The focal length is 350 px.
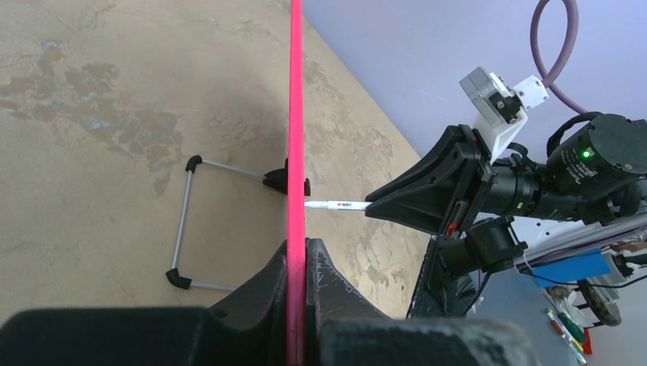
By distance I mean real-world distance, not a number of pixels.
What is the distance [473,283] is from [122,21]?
73.1 centimetres

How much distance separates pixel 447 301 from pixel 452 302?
1.3 centimetres

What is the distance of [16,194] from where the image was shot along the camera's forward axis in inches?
11.01

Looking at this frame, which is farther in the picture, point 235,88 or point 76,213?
point 235,88

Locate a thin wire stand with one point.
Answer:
(182, 224)

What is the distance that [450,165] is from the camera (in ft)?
1.033

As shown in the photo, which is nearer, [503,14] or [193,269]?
[193,269]

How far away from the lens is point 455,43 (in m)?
0.737

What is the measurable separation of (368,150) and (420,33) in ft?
0.966

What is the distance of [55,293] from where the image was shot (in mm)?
266

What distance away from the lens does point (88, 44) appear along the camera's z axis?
389 millimetres

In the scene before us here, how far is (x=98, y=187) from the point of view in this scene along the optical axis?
324 millimetres

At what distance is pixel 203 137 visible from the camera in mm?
435

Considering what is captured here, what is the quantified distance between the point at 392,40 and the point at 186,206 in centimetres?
62.0

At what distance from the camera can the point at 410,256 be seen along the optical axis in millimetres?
614

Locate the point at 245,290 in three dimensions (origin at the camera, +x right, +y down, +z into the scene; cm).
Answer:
(-2.0, 2.8, 8.8)

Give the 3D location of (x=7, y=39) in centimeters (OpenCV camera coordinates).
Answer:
(-30.6, -13.9, 33.5)

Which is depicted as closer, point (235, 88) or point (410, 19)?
point (235, 88)
